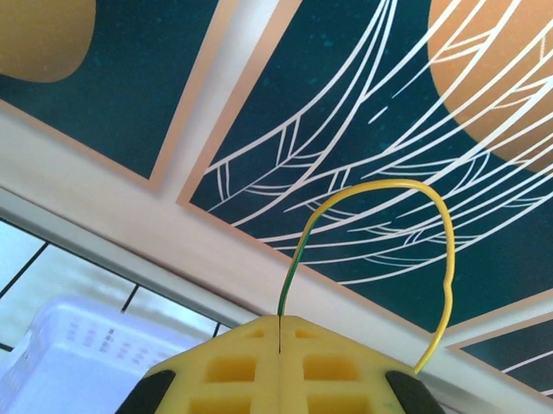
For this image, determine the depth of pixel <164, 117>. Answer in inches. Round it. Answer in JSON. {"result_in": 10}
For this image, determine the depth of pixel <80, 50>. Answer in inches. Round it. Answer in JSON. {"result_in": 9}
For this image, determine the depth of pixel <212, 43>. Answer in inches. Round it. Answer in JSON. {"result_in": 9}
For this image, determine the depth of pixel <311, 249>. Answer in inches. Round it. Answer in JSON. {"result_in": 13}
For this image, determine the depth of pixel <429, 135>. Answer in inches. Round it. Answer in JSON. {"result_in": 9}
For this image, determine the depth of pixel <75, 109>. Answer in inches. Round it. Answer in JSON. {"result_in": 11}
